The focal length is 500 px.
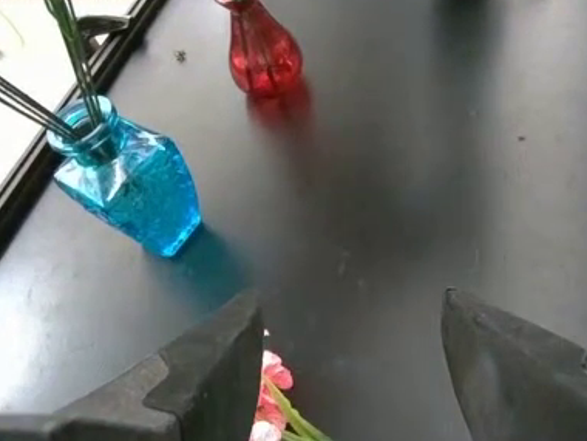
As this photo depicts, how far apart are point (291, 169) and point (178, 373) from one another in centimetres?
35.7

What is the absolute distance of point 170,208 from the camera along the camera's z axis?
0.371 m

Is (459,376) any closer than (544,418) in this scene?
No

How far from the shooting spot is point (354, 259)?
1.167 feet

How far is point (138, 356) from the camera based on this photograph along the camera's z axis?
1.173 ft

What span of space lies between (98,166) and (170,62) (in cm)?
26.3

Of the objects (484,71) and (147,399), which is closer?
(147,399)

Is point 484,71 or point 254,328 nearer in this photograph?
point 254,328

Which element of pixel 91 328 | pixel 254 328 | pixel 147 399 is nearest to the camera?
pixel 147 399

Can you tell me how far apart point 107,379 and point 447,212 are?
0.268 m

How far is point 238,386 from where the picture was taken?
0.081 m

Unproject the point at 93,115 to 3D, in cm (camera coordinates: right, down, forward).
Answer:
(-12.3, -6.5, 31.2)

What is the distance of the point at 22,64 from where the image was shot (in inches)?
91.53

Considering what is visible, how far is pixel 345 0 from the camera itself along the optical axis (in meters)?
0.530

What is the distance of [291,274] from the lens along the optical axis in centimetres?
36.3

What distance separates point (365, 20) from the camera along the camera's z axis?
504mm

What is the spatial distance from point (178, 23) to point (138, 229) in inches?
13.08

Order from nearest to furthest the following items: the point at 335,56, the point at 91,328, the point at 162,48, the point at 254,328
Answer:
1. the point at 254,328
2. the point at 91,328
3. the point at 335,56
4. the point at 162,48

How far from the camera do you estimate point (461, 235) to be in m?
0.344

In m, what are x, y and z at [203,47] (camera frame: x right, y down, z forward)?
(-0.098, -0.189, 0.549)

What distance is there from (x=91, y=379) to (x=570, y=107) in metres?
0.411

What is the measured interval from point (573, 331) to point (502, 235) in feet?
0.249

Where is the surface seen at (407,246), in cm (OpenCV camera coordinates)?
(8.0, 1.9, 35.0)
